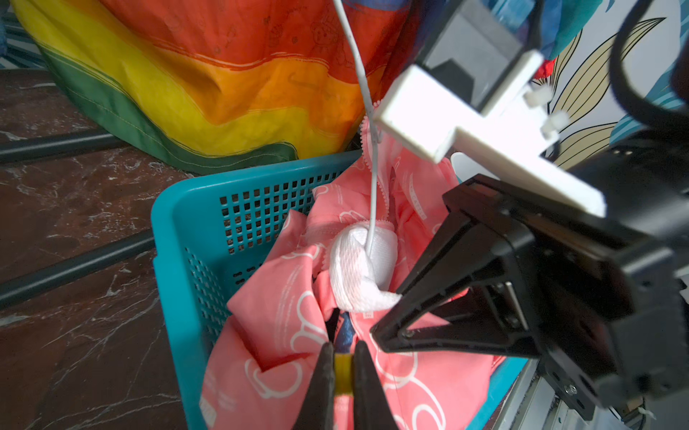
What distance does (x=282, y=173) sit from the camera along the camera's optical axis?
0.811ft

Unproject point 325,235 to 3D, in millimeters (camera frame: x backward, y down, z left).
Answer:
(-219, 18, 17)

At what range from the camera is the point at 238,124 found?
0.874 feet

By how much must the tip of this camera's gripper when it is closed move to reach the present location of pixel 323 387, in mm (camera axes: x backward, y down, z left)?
(25, -3, 6)

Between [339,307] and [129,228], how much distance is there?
0.922 ft

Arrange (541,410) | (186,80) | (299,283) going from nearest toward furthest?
(299,283) < (186,80) < (541,410)

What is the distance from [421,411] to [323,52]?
0.301 meters

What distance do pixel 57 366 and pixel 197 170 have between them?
214 mm

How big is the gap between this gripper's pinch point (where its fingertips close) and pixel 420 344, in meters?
0.057

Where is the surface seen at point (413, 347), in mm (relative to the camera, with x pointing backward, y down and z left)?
(-131, 68, -38)

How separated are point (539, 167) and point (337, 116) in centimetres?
20.4

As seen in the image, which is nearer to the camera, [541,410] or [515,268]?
[515,268]

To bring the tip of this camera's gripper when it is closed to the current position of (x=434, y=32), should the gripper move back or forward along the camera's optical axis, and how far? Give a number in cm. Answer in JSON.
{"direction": "back", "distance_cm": 1.7}

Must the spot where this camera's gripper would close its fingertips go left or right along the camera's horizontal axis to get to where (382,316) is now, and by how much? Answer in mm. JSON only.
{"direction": "right", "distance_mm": 23}

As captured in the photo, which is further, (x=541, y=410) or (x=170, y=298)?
(x=541, y=410)

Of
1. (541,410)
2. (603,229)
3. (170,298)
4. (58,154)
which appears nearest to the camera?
(603,229)

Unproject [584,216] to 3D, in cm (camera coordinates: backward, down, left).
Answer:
(-9.1, 0.1, -9.1)

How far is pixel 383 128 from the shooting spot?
9.2cm

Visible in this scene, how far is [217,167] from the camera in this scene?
31.8 cm

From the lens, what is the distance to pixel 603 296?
0.082m

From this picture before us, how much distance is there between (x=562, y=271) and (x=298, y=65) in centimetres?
27.5

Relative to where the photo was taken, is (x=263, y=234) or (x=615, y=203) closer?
(x=615, y=203)

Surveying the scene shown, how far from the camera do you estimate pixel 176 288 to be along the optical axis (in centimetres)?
16.1

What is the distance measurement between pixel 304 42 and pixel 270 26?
4.7 cm

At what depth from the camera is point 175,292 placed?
16.0 cm

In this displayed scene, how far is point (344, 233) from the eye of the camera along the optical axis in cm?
14.5

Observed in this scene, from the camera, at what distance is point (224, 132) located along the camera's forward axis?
0.878 feet
